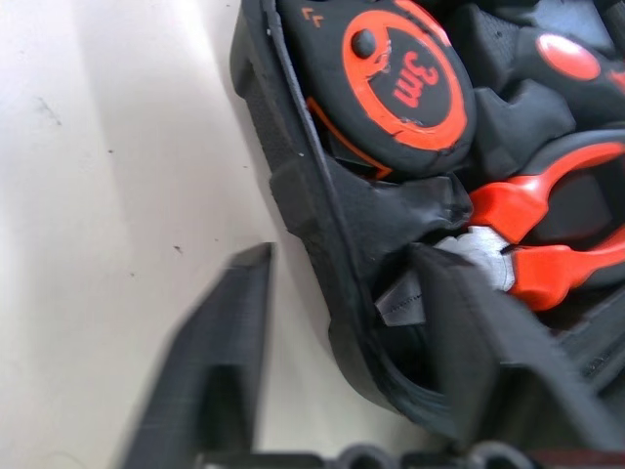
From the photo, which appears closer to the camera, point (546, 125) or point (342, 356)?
point (342, 356)

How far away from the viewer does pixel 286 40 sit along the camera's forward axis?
0.324 ft

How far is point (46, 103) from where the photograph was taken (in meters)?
0.099

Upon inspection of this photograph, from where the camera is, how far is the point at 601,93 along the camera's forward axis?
0.479ft

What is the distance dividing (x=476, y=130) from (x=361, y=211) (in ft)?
0.183

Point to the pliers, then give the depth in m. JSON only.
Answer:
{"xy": [548, 250], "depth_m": 0.119}

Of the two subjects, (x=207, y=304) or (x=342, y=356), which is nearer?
(x=207, y=304)

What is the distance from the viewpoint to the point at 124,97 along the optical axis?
0.357 ft

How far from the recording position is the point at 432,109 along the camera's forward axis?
0.112 metres

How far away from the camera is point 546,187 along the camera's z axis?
0.126 meters

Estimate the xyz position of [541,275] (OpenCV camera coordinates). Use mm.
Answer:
(70, 11, 116)

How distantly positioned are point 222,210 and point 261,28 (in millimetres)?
49

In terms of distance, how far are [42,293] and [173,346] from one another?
41 millimetres

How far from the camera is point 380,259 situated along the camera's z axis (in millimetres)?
104

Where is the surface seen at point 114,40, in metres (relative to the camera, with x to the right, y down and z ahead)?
(-0.058, -0.058, 0.112)

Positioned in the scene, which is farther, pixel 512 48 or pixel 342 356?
pixel 512 48

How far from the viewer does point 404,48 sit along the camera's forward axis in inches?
4.38

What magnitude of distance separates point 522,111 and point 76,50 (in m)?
0.141
